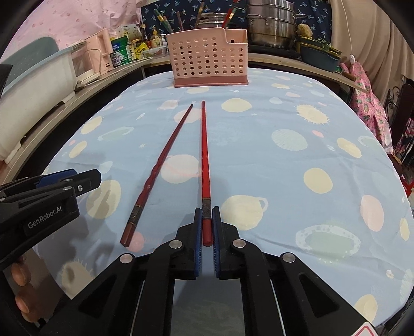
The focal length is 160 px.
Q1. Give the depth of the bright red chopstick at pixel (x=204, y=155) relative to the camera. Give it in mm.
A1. around 171 millimeters

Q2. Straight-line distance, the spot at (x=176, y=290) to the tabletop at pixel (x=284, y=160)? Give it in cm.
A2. around 16.2 centimeters

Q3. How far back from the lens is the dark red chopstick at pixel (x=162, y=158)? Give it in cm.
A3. around 18.2 centimeters

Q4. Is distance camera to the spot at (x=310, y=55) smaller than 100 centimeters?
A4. yes

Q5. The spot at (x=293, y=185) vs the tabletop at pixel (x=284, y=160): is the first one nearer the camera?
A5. yes

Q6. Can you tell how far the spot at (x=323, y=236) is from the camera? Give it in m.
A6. around 0.102 meters

